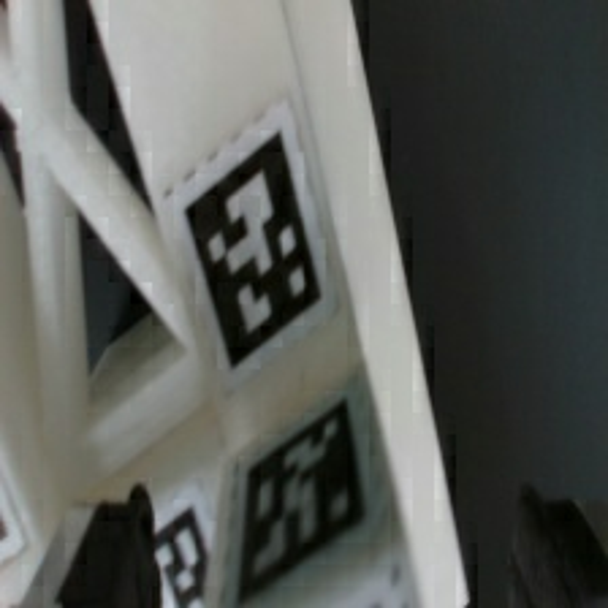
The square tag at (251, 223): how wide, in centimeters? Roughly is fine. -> around 3 cm
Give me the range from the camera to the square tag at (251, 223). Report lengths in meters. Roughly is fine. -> around 0.09 m
